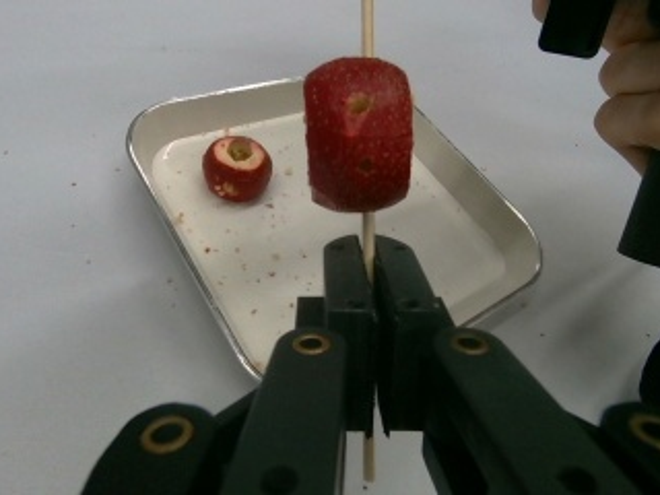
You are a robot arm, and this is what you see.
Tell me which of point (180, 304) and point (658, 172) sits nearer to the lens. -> Point (658, 172).
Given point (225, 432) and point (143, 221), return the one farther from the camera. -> Point (143, 221).
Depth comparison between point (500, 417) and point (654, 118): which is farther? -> Point (654, 118).
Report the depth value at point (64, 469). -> 0.126 m.
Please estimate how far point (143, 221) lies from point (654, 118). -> 0.175 m.
